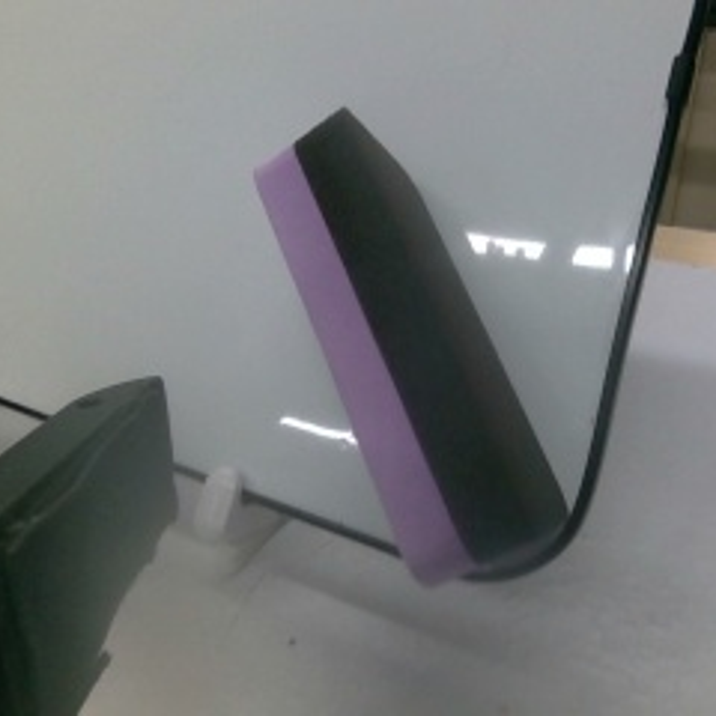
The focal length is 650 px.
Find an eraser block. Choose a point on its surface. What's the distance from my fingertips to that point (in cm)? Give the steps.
Where the fingertips would meet: pixel (467, 395), depth: about 11.2 cm
Eraser block: pixel (446, 440), depth: about 13.3 cm
Ahead = object depth - fingertip depth = 13.3 - 11.2 = 2.1 cm
Right of the fingertips: about -0.3 cm
Down from the fingertips: about 1.0 cm
Straight-line distance = sqrt(ahead^2 + right^2 + down^2) = sqrt(2.1^2 + (-0.3)^2 + 1.0^2) = 2.3 cm
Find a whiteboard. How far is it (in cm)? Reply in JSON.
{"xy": [34, 240], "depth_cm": 25.2}
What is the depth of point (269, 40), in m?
0.223
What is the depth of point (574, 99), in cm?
18.0
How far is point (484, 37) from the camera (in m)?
0.193
